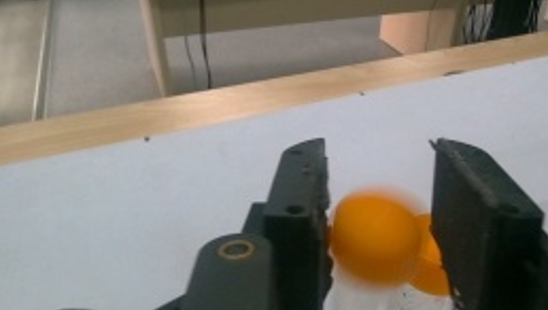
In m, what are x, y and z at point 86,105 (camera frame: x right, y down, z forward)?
(-0.717, -0.191, 1.886)

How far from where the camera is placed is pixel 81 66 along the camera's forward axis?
2197mm

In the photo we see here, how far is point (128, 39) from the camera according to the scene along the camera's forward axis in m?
2.476

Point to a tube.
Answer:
(366, 277)

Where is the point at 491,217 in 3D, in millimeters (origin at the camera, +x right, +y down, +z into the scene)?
(37, 11, 74)

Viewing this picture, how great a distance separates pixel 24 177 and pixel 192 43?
1463mm

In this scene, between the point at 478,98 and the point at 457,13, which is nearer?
the point at 478,98

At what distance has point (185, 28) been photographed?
1.524 m

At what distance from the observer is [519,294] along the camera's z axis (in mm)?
75

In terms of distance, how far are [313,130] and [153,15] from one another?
1.238 metres

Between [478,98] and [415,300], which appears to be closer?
[415,300]

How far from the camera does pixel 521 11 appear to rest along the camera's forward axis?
1399mm

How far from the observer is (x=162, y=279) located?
26.2cm

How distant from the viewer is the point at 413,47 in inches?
80.96

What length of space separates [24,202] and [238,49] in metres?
2.016

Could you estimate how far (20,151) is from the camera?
0.407m

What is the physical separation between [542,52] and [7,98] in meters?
1.953

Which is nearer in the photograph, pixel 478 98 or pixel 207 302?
pixel 207 302
